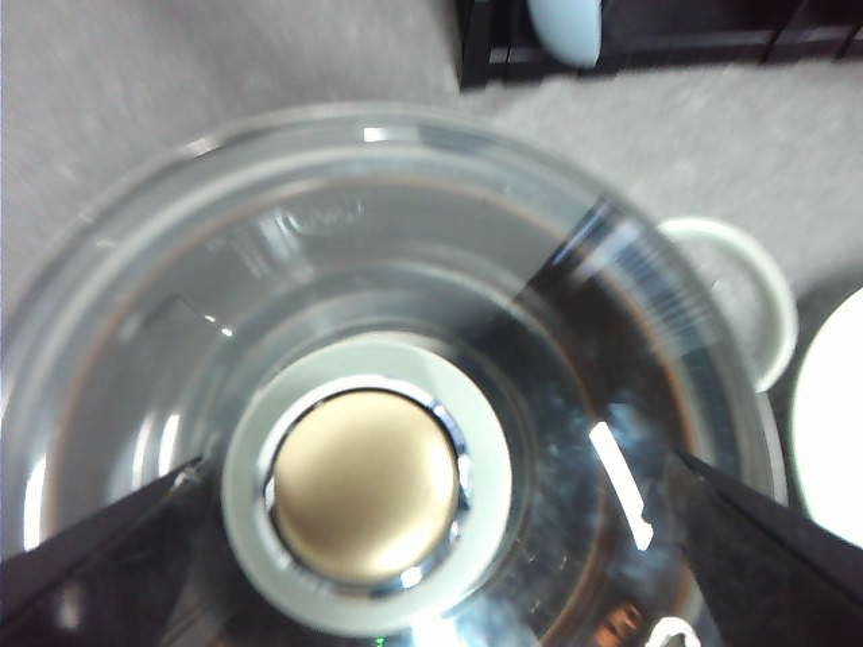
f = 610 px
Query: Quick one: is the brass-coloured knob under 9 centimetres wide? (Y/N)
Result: Y
